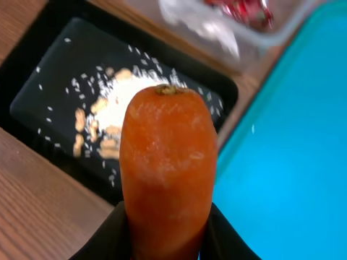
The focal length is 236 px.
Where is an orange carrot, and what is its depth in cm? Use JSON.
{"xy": [166, 162], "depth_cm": 6.7}
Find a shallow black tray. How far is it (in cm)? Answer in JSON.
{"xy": [14, 80], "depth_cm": 30.8}
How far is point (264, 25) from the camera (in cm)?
27.0
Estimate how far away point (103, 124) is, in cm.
29.9
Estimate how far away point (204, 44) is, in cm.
28.9
